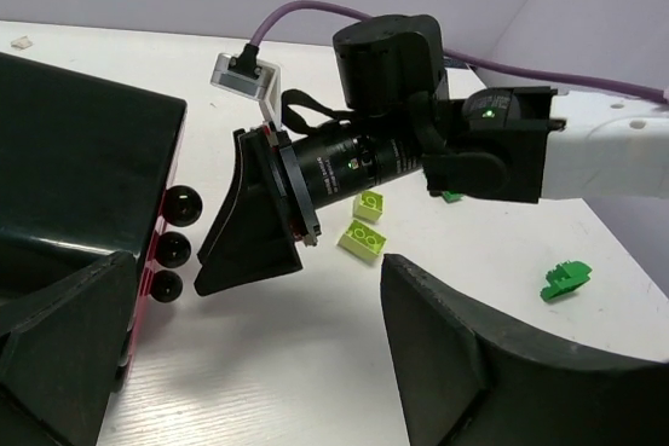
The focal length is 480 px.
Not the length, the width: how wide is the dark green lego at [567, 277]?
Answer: The dark green lego at [567, 277] is approximately 1.5 in in width.
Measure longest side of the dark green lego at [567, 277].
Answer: The physical length of the dark green lego at [567, 277] comes to roughly 2.7 in.
